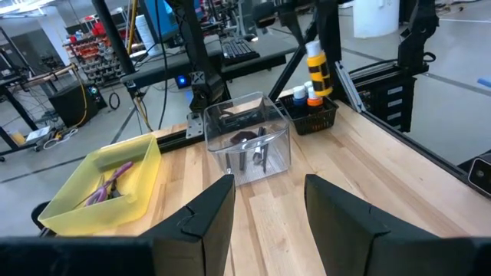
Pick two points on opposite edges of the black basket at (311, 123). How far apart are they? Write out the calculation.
Real size ≈ 11.2 cm
Edge pixels: (287, 114), (334, 117)
Apparent size = √((334 − 287)² + (117 − 114)²) = 47 px
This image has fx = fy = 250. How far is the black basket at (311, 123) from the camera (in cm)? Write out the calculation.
Distance = focal length × real size / apparent size = 250 × 11.2 / 47 = 59.6 cm
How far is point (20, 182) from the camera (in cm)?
292.0
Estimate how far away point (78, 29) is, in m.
4.939
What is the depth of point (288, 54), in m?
1.142
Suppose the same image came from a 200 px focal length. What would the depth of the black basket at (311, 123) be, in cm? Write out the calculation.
Distance = focal length × real size / apparent size = 200 × 11.2 / 47 = 47.7 cm
